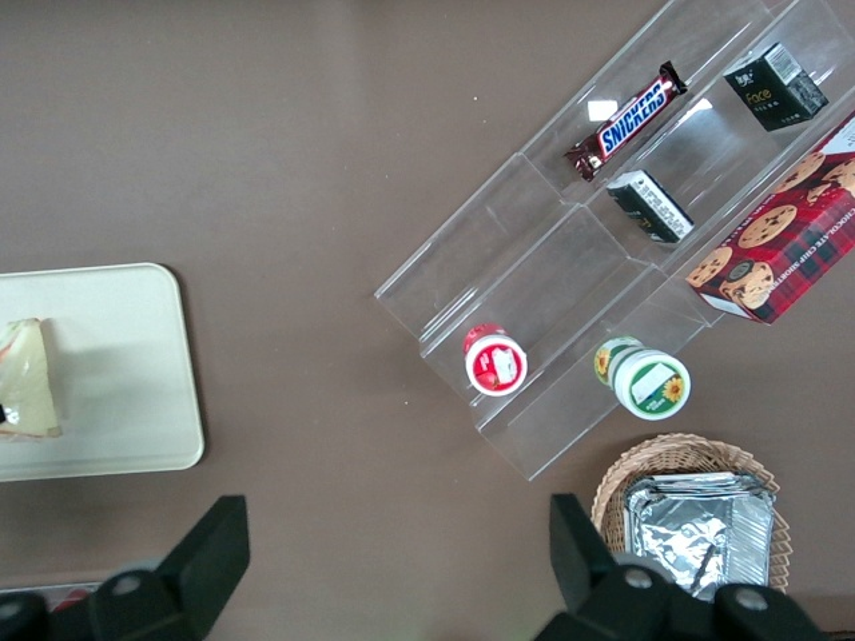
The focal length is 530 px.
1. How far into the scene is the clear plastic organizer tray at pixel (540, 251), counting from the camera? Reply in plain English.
Its depth is about 23.8 inches.
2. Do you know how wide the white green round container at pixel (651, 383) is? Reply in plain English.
1.9 inches
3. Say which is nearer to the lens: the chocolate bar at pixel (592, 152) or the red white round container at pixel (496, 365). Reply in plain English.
I'd say the red white round container.
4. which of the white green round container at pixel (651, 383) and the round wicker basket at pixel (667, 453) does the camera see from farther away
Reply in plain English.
The round wicker basket sits farther back.
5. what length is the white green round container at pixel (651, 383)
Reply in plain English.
Looks like 3.1 inches.
